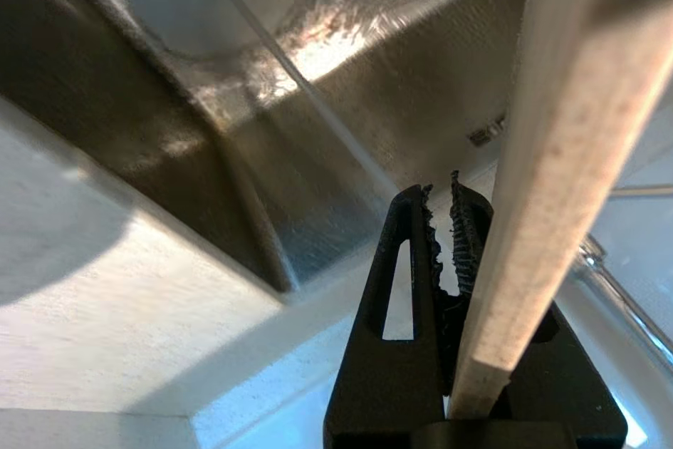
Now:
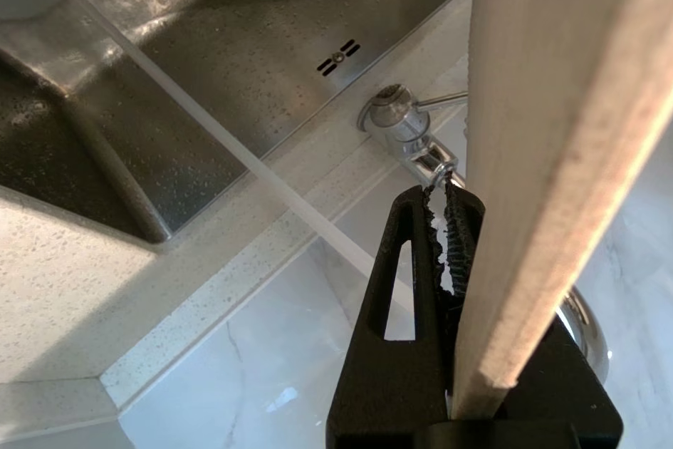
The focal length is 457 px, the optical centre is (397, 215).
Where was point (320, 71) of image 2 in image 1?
[469, 140]
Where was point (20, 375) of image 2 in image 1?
[129, 407]
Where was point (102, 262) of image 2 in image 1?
[238, 308]
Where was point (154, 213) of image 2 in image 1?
[285, 261]
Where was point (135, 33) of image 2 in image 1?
[294, 81]
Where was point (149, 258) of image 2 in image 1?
[277, 308]
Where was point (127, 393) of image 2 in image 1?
[215, 440]
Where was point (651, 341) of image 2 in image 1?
out of view
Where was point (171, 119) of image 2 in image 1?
[314, 168]
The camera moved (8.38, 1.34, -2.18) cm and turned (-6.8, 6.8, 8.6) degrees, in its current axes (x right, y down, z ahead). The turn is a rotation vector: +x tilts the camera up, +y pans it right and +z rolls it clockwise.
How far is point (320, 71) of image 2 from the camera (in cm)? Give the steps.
Match in image 1: (469, 140)
Lens distortion: small
Without the rotation = (469, 140) rotated by (6.8, -6.8, -8.6) degrees = (399, 78)
Shift in x = 399 - 320 = 79 px
Pixels from centre = 399 - 397 = 2 px
Depth = (focal length * move right - pixels from centre * move ahead) / shift = (457 * 8.38 - 2 * (-2.18)) / 79 = (3829.66 - (-4.36)) / 79 = 3834.02 / 79 = 48.5 cm
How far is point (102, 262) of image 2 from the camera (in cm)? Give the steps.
Match in image 1: (238, 308)
Lens distortion: small
Without the rotation = (238, 308) rotated by (6.8, -6.8, -8.6) degrees = (191, 283)
Shift in x = 191 - 102 = 89 px
Pixels from centre = 191 - 397 = -206 px
Depth = (focal length * move right - pixels from centre * move ahead) / shift = (457 * 8.38 - (-206) * (-2.18)) / 89 = (3829.66 - 449.08) / 89 = 3380.58 / 89 = 38.0 cm
